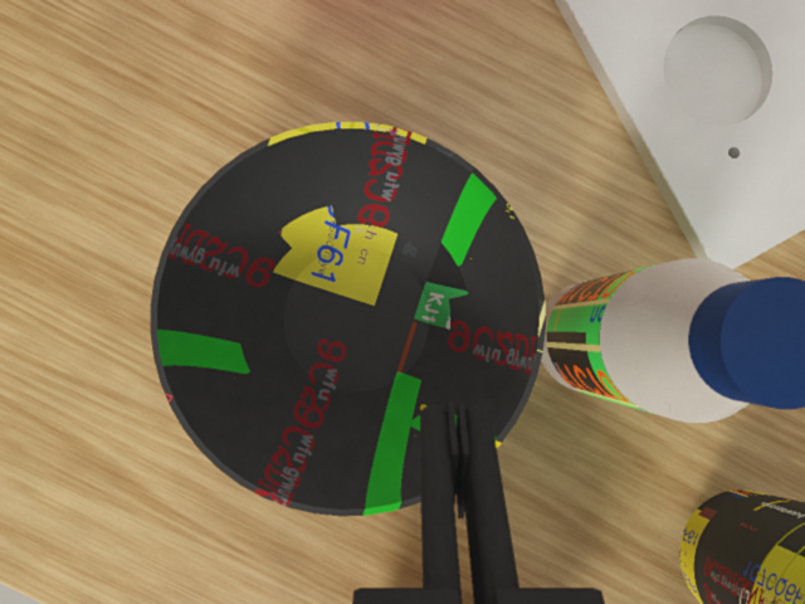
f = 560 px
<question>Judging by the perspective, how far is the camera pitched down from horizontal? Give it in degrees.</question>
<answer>86</answer>
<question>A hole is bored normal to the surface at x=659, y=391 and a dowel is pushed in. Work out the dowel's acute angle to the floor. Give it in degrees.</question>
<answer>25</answer>
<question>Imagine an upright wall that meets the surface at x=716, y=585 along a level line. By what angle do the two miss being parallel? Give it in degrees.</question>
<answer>8</answer>
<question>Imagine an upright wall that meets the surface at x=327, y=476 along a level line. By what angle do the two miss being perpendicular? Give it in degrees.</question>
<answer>69</answer>
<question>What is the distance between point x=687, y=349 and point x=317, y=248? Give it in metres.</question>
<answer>0.14</answer>
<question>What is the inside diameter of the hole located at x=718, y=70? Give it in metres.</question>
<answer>0.05</answer>
